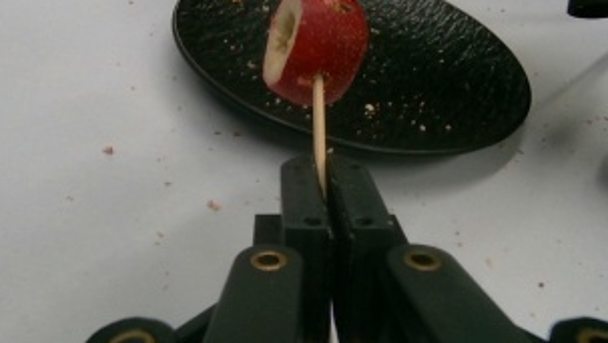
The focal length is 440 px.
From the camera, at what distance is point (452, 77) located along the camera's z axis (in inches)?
10.52

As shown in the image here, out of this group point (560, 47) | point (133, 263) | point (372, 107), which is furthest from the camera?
point (560, 47)

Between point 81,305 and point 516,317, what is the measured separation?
15.5cm

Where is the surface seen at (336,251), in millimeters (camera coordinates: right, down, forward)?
(6, 15, 85)

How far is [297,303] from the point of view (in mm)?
62

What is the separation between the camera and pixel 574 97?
30.4cm

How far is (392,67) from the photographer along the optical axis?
26.8cm

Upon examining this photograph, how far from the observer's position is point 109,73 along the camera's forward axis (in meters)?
0.224

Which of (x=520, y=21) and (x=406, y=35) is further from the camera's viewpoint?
(x=520, y=21)

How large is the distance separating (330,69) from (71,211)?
11.7 cm

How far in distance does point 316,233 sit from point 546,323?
0.135 m

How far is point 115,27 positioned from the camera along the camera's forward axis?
0.256m

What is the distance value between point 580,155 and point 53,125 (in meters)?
0.277

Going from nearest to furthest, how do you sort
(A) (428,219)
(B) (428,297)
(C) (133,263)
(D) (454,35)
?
(B) (428,297) < (C) (133,263) < (A) (428,219) < (D) (454,35)

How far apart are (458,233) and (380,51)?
13.6 centimetres

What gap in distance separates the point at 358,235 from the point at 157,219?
0.112 metres

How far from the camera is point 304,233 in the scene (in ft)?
0.257

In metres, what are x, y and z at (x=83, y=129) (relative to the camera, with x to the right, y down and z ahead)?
(-0.101, -0.019, 0.192)

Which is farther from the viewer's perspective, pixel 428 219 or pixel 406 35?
pixel 406 35

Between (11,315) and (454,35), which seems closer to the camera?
(11,315)

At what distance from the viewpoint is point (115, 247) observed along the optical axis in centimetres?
15.4

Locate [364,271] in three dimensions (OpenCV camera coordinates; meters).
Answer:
(0.010, 0.018, 0.078)

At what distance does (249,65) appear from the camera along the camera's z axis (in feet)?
0.757
